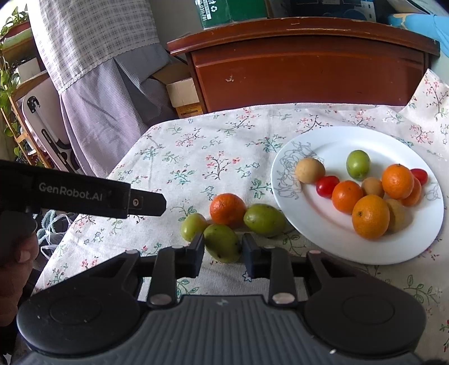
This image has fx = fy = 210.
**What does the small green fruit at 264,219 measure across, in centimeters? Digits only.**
3.5

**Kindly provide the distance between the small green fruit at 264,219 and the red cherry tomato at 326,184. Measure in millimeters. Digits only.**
71

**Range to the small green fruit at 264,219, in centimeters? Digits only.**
16.6

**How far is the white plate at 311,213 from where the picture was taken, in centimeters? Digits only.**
17.0

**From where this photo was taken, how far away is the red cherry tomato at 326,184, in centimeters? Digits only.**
17.8

